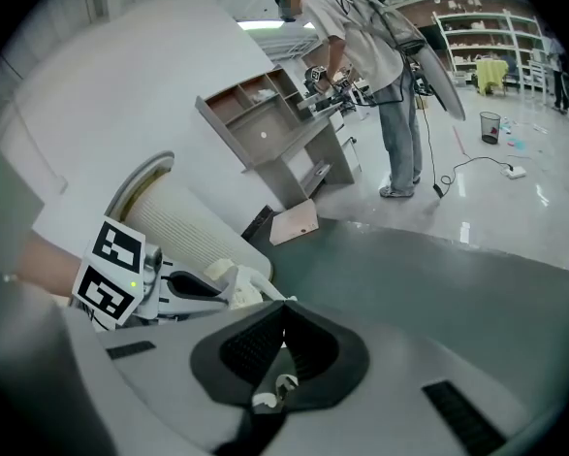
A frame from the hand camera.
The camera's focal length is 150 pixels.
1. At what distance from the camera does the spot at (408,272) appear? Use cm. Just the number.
42.0
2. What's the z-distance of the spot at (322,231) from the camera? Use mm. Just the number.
803
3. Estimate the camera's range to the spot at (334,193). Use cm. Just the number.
146.7
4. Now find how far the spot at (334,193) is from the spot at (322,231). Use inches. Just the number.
32.6
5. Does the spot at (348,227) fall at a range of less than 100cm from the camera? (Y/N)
Y
